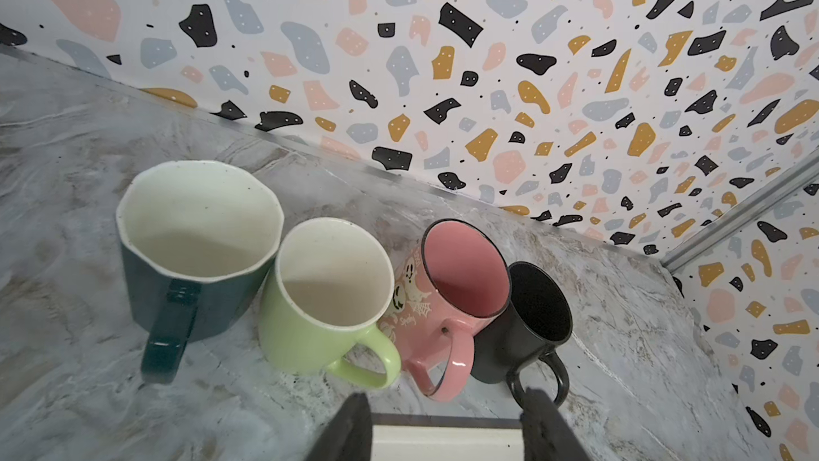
**Question:** Lateral shift needed to align the end effector with the pink mug at (454, 262)?
**Answer:** Right by 0.8 centimeters

**Question:** Sideways move to line up with the handle at (171, 328), please.
**Answer:** Left by 14.1 centimeters

**Question:** Along the gripper's pointing direction, would the pink mug at (454, 262) lie beyond a 50 centimeters advance? (yes/no)
**Answer:** No

